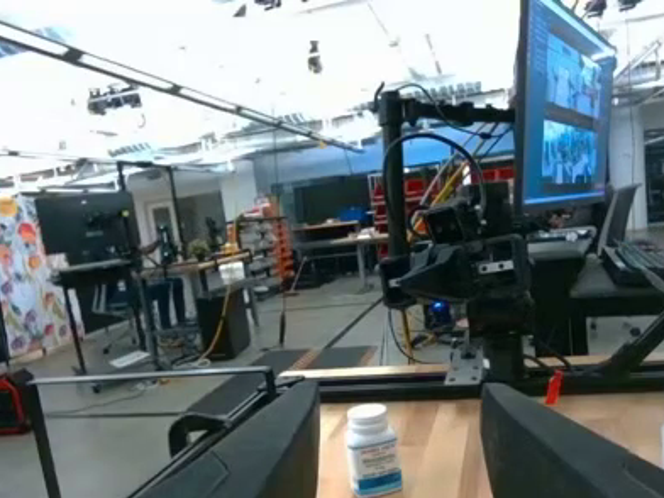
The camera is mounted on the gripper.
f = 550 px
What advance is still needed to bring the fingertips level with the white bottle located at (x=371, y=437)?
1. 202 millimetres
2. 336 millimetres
2
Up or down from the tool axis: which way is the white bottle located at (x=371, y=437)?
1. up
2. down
2
